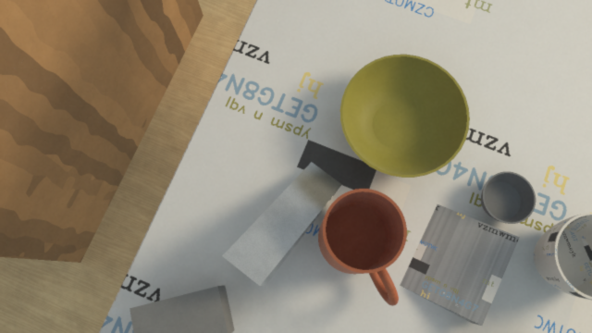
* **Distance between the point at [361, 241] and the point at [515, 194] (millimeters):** 196
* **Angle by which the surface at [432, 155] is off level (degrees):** 50
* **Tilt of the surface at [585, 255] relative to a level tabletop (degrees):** 0
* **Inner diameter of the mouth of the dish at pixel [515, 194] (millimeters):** 58
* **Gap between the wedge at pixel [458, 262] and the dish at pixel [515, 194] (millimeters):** 8
